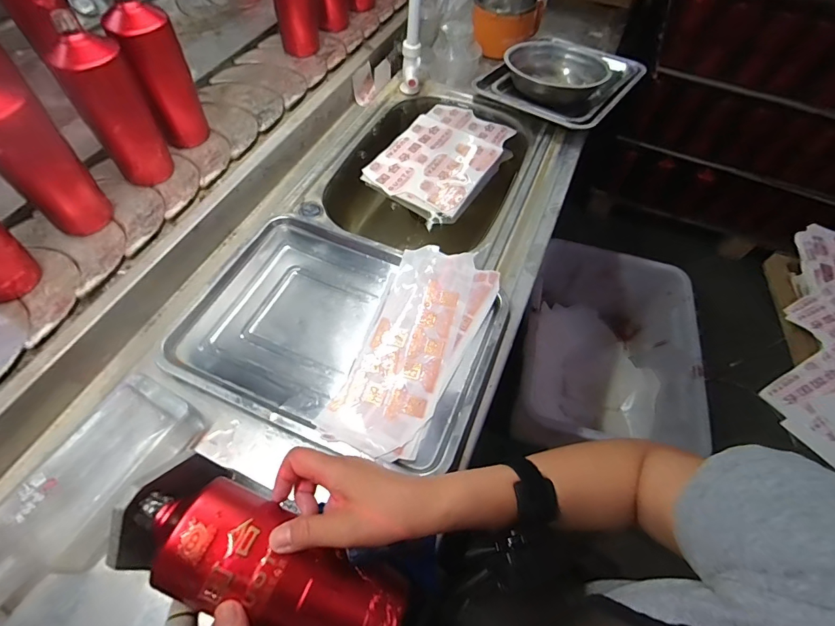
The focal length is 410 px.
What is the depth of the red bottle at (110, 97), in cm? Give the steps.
Edges: (54, 10), (163, 182)
Physical size: about 27.3 cm
Apparent size = sqrt((163 - 54)^2 + (182 - 10)^2) = 204 px
Distance = focal length * physical size / apparent size = 410 * 27.3 / 204 = 54.9 cm
